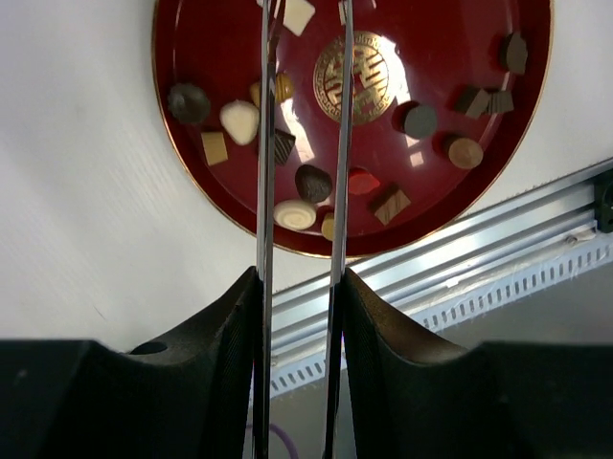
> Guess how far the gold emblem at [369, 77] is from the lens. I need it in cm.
30.0 cm
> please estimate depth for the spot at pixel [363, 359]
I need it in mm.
82 mm
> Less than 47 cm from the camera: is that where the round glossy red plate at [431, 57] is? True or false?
true
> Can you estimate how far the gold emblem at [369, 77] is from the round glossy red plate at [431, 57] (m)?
0.053 m
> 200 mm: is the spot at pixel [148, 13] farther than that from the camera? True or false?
true
